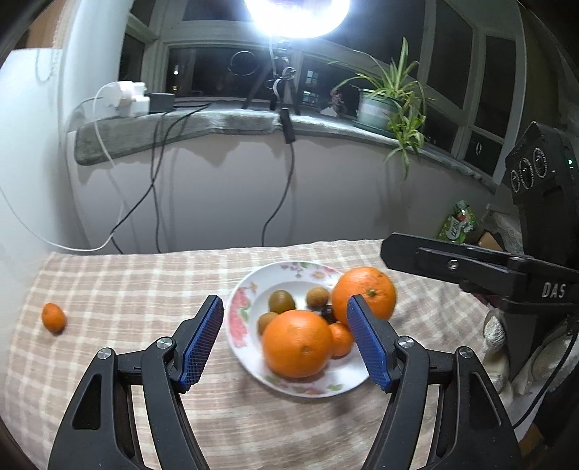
### Can you tell how far the surface at 122,297 is from the camera, in meters?
In camera coordinates, the surface at 122,297 has a depth of 0.230 m.

### For this image, determine the depth of the surface at 330,339. Use meters.
The surface at 330,339 sits 0.175 m from the camera.

### Is the surface at 240,54 farther from the camera than the surface at 418,250, or is it the other way around?
Measured from the camera, the farther of the surface at 240,54 and the surface at 418,250 is the surface at 240,54.

### Estimate the camera's range to the surface at 426,91. Use meters.
The surface at 426,91 lies at roughly 1.059 m from the camera.

### Tell me the distance from the viewpoint to the surface at 198,355. Use meters.
Looking through the camera, the surface at 198,355 is about 0.078 m away.

### Let me know the depth of the surface at 286,184. Use meters.
From the viewpoint of this photo, the surface at 286,184 is 0.479 m away.

